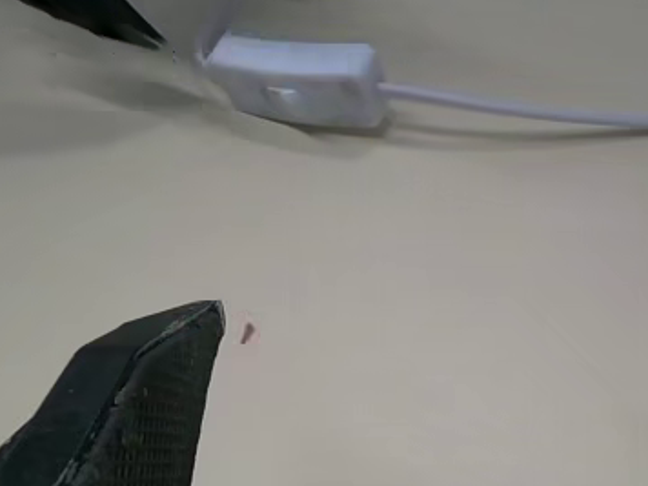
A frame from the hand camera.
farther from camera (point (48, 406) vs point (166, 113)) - point (166, 113)
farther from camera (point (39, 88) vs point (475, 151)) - point (39, 88)
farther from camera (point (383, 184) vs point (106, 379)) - point (383, 184)
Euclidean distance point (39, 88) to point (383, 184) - 0.152 m
